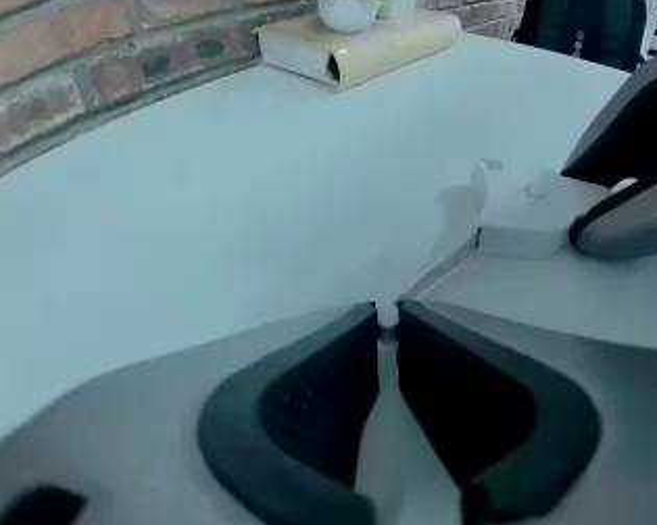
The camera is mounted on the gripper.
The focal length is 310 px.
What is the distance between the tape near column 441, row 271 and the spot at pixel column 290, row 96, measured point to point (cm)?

22.1 cm

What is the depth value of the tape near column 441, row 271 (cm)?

14.0 cm

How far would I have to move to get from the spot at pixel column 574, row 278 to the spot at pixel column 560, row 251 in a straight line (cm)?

1.6 cm

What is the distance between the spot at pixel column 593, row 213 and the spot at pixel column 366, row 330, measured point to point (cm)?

11.3 cm

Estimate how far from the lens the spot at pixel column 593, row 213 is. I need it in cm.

11.3 cm

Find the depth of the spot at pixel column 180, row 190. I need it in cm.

19.6 cm

